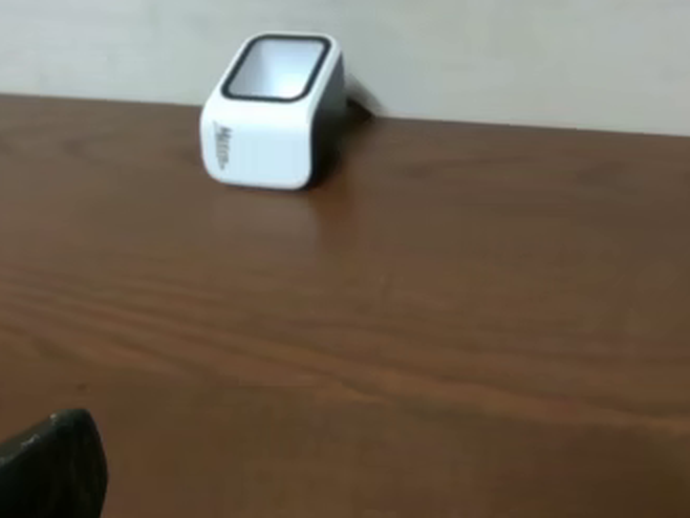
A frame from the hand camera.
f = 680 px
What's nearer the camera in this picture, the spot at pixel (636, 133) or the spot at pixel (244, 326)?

the spot at pixel (244, 326)

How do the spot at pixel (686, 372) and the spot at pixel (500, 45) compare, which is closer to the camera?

Looks like the spot at pixel (686, 372).

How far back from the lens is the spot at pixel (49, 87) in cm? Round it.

74 cm, roughly.

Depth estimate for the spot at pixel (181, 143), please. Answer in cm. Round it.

It's about 61 cm away.

